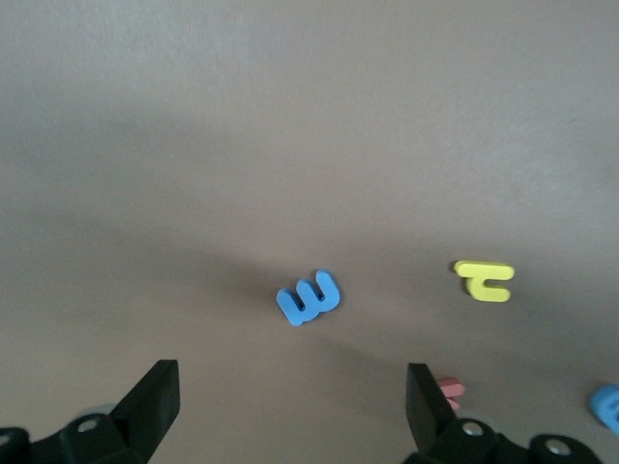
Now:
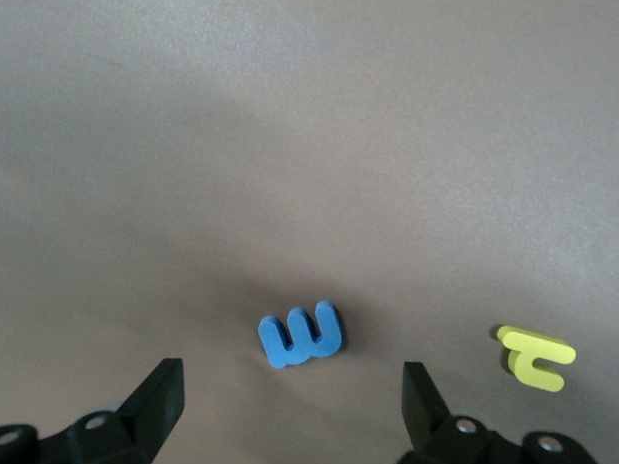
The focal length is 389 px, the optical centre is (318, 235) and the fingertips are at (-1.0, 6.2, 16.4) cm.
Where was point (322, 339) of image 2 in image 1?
[325, 298]
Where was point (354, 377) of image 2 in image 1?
[354, 321]
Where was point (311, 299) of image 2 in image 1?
[311, 269]
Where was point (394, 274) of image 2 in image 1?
[369, 239]
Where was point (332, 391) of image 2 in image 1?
[340, 334]
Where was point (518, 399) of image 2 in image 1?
[479, 313]
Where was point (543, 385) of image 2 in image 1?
[495, 298]
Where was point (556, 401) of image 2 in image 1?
[507, 308]
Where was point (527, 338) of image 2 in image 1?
[476, 266]
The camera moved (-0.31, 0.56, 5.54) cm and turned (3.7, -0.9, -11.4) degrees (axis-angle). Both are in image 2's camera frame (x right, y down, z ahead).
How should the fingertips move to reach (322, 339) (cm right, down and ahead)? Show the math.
Match in image 1: (325, 298)
Lens distortion: small, but the parallax is too slight for a reliable depth
Estimated depth ~ 18.0 cm
Right of the camera = (x - centre x) * depth / focal length = (322 - 318) * 18.0 / 389 = 0.2 cm
Down from the camera = (y - centre y) * depth / focal length = (339 - 235) * 18.0 / 389 = 4.8 cm
Offset = (right, down, depth) - fingertips = (0.2, 4.8, 18.0) - (-1.0, 6.2, 16.4) = (1.2, -1.4, 1.6) cm
Between the fingers? no
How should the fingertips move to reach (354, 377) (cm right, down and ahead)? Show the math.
Match in image 1: (354, 321)
Lens distortion: small
With the camera's turn undone = (354, 321) rotated by (-3.7, 0.9, 11.4) degrees = (340, 354)
Shift in y = 354 - 377 = -23 px
Pixels from centre = 354 - 235 = 119 px
Depth = (focal length * move down - pixels from centre * move ahead) / shift = (389 * 0.56 - 119 * 5.54) / (-23) = (217.84 - 659.26) / (-23) = -441.42 / (-23) = 19.2 cm
Right of the camera = (x - centre x) * depth / focal length = (354 - 318) * 19.2 / 389 = 1.8 cm
Down from the camera = (y - centre y) * depth / focal length = (377 - 235) * 19.2 / 389 = 7.0 cm
Offset = (right, down, depth) - fingertips = (1.8, 7.0, 19.2) - (-1.0, 6.2, 16.4) = (2.8, 0.8, 2.8) cm
Between the fingers? no
